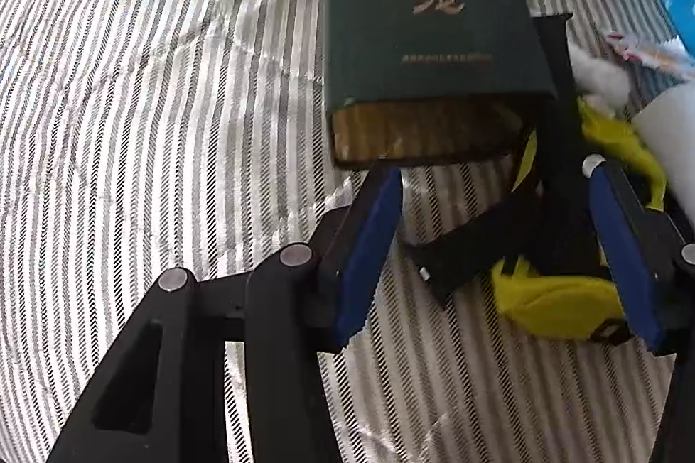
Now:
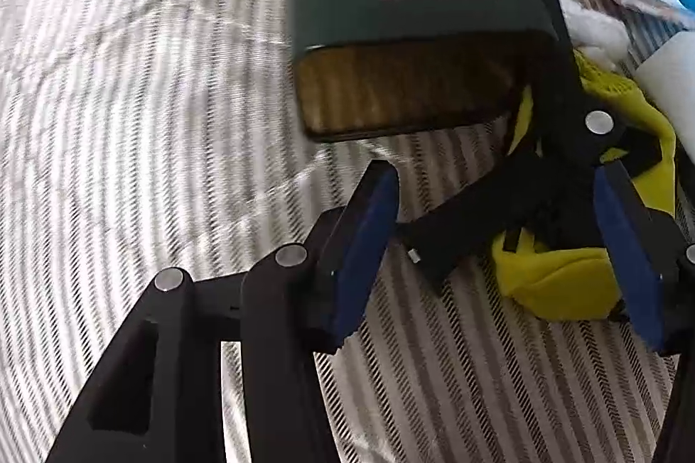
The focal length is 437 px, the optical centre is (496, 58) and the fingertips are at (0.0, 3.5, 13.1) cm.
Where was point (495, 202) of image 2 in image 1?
[497, 231]
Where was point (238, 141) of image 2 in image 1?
[274, 165]
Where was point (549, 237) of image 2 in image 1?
[543, 264]
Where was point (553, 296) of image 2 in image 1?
[544, 316]
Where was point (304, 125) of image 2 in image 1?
[334, 155]
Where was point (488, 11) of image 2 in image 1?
[497, 74]
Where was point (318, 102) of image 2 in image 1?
[348, 138]
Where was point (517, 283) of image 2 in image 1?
[513, 303]
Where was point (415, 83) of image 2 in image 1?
[434, 124]
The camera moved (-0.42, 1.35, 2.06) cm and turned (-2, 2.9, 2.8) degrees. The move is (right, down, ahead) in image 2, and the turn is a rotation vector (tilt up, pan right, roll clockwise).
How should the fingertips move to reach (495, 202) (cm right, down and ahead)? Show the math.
Same point in image 1: (497, 231)
Lens distortion: too large to triangulate
Estimated depth ≈ 14.4 cm
Right of the camera ≈ 0.0 cm
Down from the camera ≈ 4.9 cm
From the fingertips = (right, down, depth) − fingertips = (0.0, 4.9, 14.4) − (0.0, 3.5, 13.1) = (0.0, 1.4, 1.3) cm
Would the fingertips close on that exact spot? maybe
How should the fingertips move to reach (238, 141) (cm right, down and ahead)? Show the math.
Same point in image 1: (274, 165)
Lens distortion: too large to triangulate
Estimated depth ≈ 14.0 cm
Right of the camera ≈ -9.6 cm
Down from the camera ≈ 3.1 cm
From the fingertips = (right, down, depth) − fingertips = (-9.6, 3.1, 14.0) − (0.0, 3.5, 13.1) = (-9.6, -0.4, 0.9) cm
Would the fingertips close on that exact spot? no
